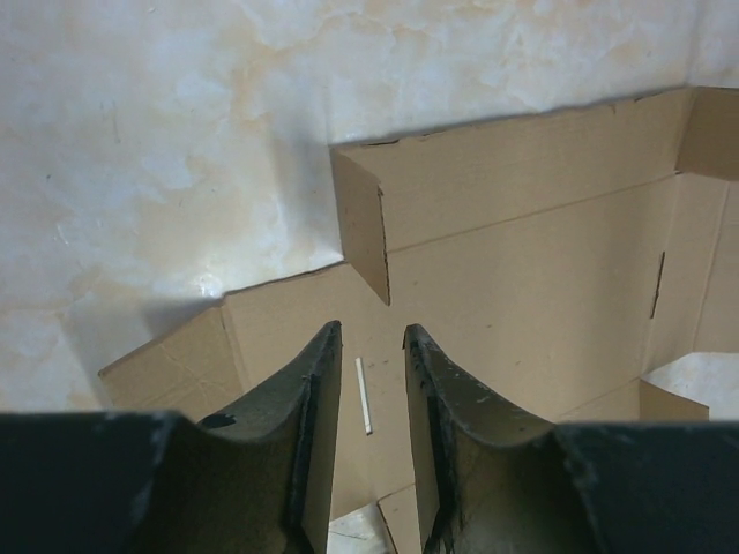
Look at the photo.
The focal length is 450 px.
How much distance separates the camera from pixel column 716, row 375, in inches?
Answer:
Somewhere near 17.8 inches.
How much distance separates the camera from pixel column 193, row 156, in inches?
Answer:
Somewhere near 7.5 inches.
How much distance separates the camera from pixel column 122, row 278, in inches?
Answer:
Somewhere near 7.7 inches.
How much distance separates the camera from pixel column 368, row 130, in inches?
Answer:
Somewhere near 8.6 inches.
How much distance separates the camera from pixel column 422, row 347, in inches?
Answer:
Somewhere near 4.7 inches.
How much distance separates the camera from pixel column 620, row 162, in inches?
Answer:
Somewhere near 11.5 inches.
